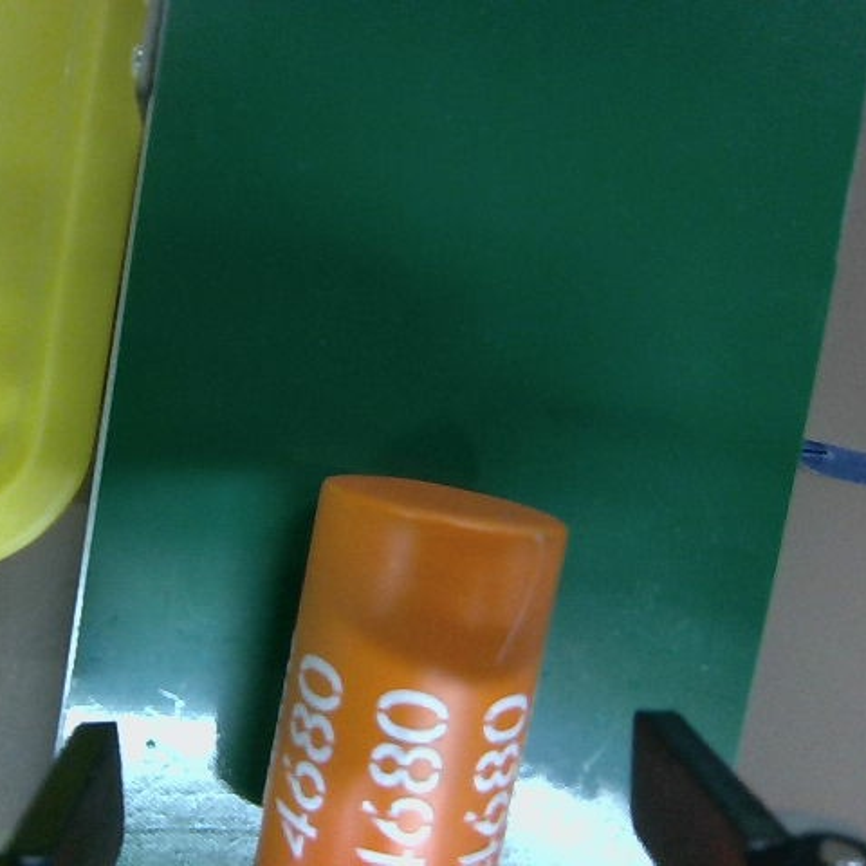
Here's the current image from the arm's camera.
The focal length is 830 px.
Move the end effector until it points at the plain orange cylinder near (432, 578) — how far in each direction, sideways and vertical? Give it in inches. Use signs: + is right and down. 0.3, -1.5
